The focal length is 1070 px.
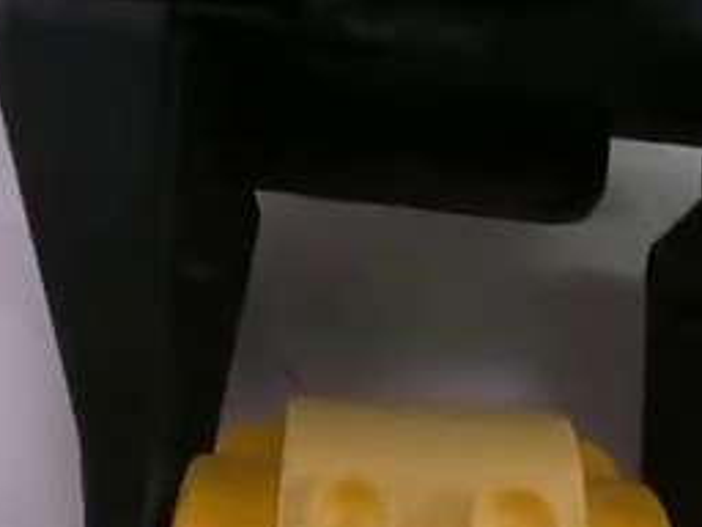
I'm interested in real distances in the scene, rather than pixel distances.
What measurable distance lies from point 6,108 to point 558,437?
0.067 m

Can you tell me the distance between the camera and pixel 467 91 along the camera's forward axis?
11.9 centimetres

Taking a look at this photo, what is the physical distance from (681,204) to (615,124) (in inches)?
2.90

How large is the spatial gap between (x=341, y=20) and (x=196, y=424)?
0.157ft

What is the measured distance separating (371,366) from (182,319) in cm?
5.8

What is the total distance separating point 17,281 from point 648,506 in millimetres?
108

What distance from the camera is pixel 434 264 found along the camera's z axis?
182mm

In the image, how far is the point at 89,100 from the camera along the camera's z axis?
0.109 metres

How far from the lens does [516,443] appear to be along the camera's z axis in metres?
0.114

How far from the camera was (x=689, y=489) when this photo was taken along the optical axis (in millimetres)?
120

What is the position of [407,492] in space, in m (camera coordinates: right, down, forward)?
(0.006, 0.024, 0.110)

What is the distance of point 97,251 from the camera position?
111mm

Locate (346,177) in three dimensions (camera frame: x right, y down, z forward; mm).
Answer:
(-1, -11, 145)

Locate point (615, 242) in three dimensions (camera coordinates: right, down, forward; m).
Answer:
(0.046, -0.003, 0.187)

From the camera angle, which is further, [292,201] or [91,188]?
[292,201]

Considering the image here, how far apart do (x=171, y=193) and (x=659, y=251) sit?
0.219 ft

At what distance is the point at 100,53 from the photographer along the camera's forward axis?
108mm

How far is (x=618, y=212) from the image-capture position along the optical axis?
0.191 meters

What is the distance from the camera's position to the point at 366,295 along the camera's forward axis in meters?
0.177
